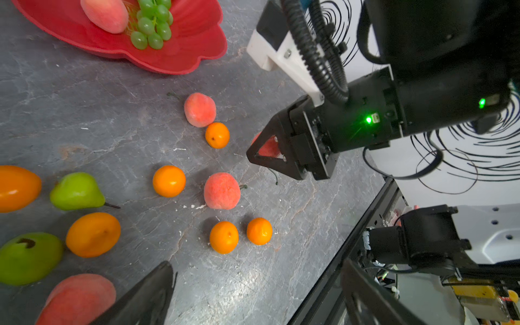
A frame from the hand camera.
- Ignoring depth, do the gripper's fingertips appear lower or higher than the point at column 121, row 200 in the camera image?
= Lower.
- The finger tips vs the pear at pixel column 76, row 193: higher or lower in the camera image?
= Lower.
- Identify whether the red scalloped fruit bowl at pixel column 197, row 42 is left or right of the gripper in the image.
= left
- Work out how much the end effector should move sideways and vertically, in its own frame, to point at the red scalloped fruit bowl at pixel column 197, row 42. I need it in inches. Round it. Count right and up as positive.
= (-4, 5)
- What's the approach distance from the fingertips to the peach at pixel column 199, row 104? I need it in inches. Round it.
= 7
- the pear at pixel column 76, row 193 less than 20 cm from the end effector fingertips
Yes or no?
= Yes.
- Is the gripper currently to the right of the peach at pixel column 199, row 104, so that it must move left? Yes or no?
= Yes.
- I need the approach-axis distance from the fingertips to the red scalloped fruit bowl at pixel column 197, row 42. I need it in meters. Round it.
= 0.28
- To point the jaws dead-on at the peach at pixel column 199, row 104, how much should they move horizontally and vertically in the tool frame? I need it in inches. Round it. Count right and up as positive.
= (-3, 2)
